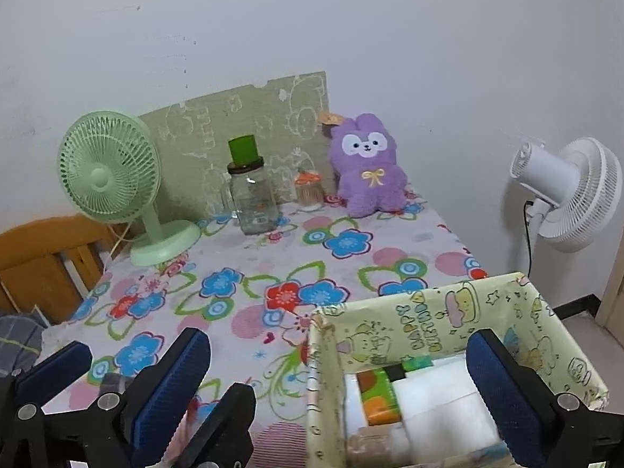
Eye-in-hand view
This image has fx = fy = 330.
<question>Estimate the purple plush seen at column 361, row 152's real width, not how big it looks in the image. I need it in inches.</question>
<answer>About 4.7 in</answer>
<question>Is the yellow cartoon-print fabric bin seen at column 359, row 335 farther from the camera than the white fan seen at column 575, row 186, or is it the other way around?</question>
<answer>The white fan</answer>
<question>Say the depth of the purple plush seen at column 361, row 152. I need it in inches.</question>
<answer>About 24.3 in</answer>
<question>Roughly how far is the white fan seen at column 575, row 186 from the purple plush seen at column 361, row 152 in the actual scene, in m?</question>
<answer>About 0.490 m</answer>
